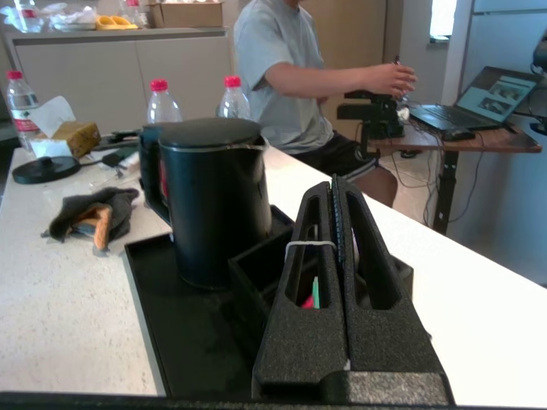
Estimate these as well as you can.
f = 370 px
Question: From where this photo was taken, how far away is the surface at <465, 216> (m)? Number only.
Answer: 1.6

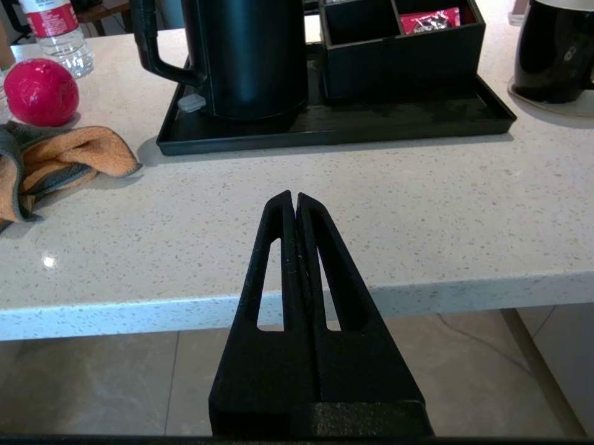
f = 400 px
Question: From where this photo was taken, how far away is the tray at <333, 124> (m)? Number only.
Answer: 0.4

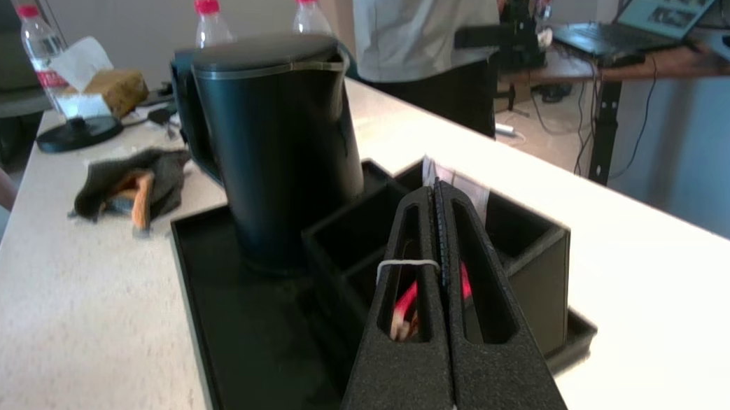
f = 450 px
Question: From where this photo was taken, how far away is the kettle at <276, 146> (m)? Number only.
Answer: 0.4

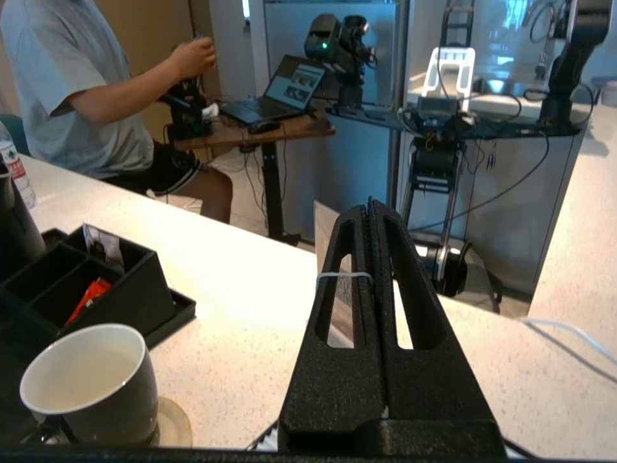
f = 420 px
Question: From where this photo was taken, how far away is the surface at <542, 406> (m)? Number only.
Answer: 0.4

